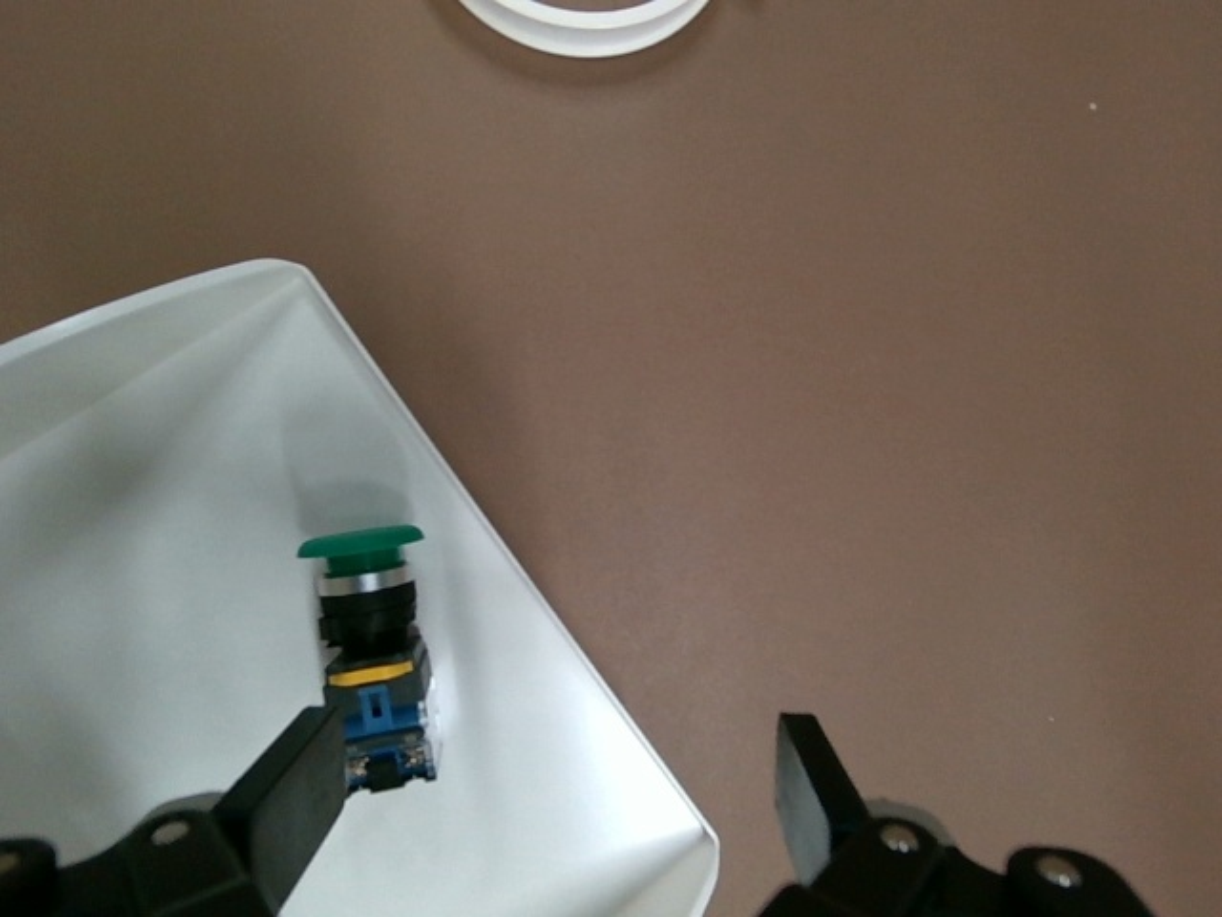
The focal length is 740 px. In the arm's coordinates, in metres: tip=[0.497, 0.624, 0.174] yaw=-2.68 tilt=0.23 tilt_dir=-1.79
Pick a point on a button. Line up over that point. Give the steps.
Button: at (373, 660)
Where the gripper would land: (542, 648)
Offset right in the image ≈ -0.052 m
Offset up in the image ≈ 0.005 m
Image right, in the arm's axes = (cos(yaw), sin(yaw)) = (cos(-2.68), sin(-2.68)) = (-0.895, -0.445)
Image up, in the arm's axes = (-sin(yaw), cos(yaw)) = (0.445, -0.895)
Move = offset right · image right + offset up · image up = -0.052 · (-0.895, -0.445) + 0.005 · (0.445, -0.895) = (0.049, 0.019) m
Goal = tip + move = (0.497, 0.624) + (0.049, 0.019) = (0.546, 0.643) m
Distance to move = √(0.049² + 0.019²) = 0.053 m
Already lined up (within 0.02 m)? 0.053 ≥ 0.02, so no
